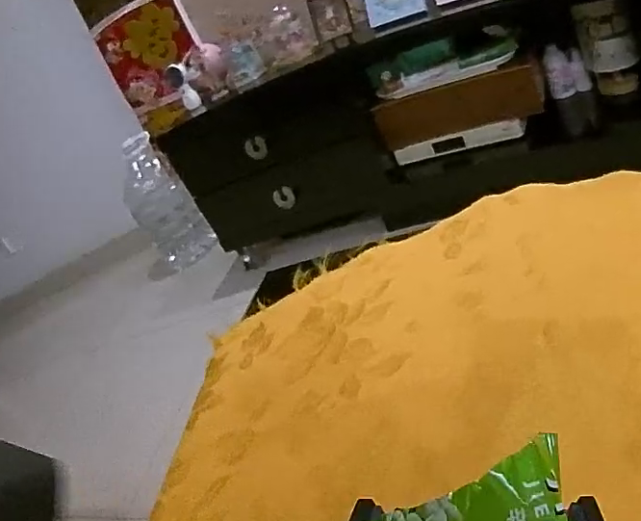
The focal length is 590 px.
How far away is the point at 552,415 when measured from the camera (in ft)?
0.918

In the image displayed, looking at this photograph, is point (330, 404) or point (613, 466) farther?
point (330, 404)

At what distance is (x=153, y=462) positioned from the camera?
113.2 centimetres

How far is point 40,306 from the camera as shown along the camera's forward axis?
2495mm

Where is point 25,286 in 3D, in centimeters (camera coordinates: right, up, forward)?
(-146.8, -5.7, 267.7)

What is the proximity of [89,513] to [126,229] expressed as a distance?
1.339 metres

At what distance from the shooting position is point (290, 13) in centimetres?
125.1

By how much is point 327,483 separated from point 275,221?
3.764 ft

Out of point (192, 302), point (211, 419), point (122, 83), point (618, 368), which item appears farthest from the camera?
point (122, 83)

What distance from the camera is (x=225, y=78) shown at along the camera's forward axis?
1.395 metres

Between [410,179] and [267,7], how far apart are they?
2.360 ft

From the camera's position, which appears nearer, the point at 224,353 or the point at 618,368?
the point at 618,368

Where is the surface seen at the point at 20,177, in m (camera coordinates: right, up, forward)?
(-1.271, 0.390, 2.255)

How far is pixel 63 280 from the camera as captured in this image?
2.501 metres

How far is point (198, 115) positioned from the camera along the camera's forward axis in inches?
52.34

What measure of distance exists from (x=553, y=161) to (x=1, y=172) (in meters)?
2.175

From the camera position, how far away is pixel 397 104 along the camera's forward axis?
1238 mm

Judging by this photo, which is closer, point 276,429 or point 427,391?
point 427,391

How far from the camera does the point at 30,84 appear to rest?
1.964 m

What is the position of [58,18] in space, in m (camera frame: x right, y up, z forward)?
(-0.931, 0.839, 1.772)

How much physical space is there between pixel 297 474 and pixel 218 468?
70 millimetres

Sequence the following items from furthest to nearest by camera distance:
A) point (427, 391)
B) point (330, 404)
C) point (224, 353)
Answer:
point (224, 353) → point (330, 404) → point (427, 391)

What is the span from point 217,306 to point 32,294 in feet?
5.234
